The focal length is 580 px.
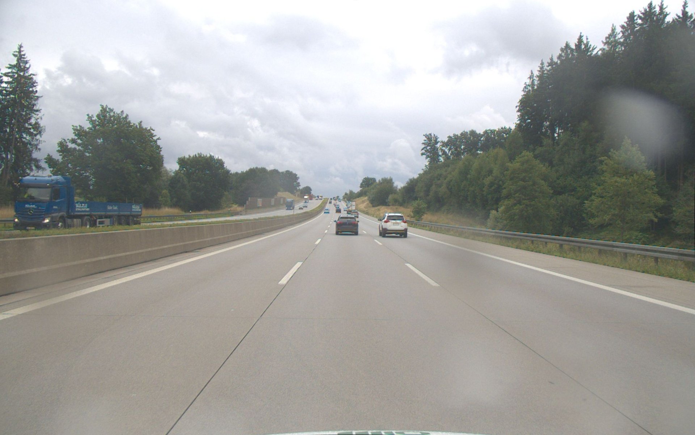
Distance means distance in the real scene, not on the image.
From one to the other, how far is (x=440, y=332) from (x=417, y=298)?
127 inches

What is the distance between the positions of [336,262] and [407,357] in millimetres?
12562

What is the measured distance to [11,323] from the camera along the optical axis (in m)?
8.02

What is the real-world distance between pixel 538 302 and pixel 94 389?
8010 mm

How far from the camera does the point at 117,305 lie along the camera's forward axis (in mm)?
9728

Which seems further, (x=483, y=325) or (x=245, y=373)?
(x=483, y=325)

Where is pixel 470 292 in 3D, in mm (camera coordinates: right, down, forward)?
(2416, 1537, 12002)

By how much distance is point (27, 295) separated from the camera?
10.7 meters

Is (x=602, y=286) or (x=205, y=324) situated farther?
(x=602, y=286)

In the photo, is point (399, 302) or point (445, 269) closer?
point (399, 302)

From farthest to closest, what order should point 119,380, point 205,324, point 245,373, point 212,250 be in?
1. point 212,250
2. point 205,324
3. point 245,373
4. point 119,380

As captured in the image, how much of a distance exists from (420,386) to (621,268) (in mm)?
15267

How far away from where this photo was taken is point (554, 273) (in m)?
16.6

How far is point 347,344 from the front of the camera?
7022 millimetres

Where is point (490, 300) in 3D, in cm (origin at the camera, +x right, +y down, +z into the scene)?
(257, 154, 1091)

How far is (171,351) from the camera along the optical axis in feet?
21.5

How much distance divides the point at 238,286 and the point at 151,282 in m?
2.01

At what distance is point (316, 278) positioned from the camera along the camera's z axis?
46.8ft

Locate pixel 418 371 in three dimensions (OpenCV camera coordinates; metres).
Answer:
(0.66, 1.50, 5.85)

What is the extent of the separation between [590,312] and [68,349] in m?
7.76

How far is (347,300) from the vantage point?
10.6 metres

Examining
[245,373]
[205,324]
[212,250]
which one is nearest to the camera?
[245,373]

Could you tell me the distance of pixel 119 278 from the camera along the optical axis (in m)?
13.7
